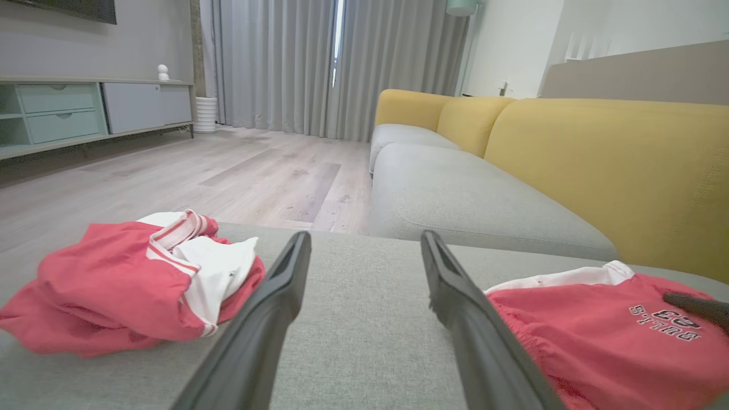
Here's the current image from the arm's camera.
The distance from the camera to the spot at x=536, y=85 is 1.69 m.
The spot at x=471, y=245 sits 0.61 m from the camera.
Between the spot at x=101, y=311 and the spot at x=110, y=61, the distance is 2.85 m.
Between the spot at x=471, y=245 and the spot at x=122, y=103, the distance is 2.34 m.
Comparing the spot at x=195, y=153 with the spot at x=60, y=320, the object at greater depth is the spot at x=195, y=153.
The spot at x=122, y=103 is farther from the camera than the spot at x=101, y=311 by 1.61 m.
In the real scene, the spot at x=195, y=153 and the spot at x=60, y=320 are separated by 2.35 m, point to point.
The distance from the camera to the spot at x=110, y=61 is 2.02 m.
